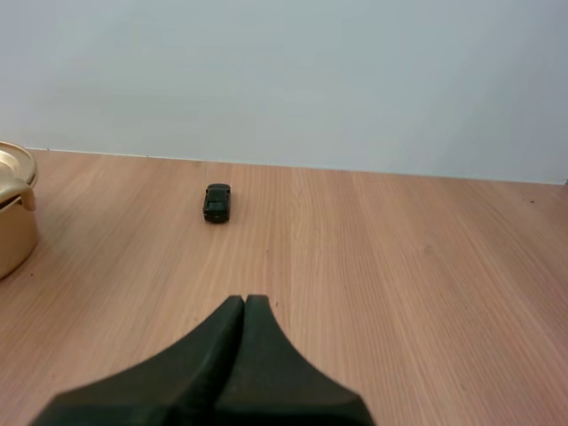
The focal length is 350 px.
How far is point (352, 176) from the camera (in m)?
0.478
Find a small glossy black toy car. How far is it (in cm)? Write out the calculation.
Position in the image: (217, 194)
Edges: (204, 203), (230, 203)
Apparent span = 230 - 204 = 26 px
Physical span ~ 2.7 cm
Depth = focal length * physical span / apparent span = 350 * 2.7 / 26 = 36.3 cm
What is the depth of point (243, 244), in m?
0.341
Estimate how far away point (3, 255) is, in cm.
26.9
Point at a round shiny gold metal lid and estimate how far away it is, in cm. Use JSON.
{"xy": [16, 160], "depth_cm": 30.0}
